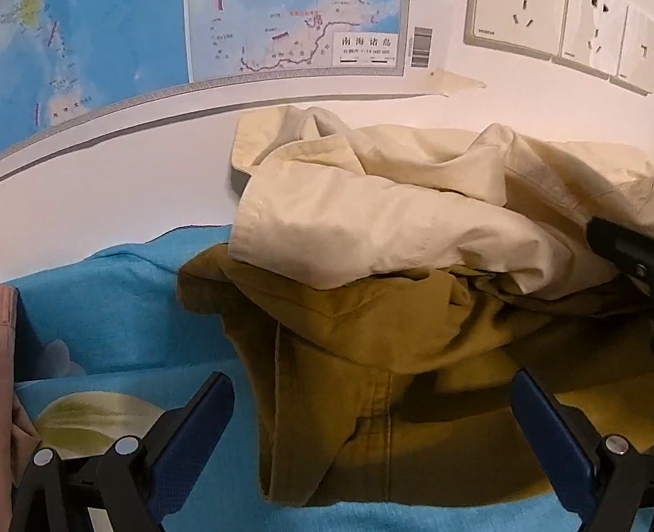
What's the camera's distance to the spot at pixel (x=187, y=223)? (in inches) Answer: 9.6 in
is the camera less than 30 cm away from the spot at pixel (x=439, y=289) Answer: Yes
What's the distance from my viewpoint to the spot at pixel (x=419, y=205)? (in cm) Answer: 12.4 cm
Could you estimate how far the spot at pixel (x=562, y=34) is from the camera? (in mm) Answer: 175 mm
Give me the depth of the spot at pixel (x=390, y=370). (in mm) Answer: 126 mm
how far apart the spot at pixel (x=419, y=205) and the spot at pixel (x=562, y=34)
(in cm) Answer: 21.9 cm
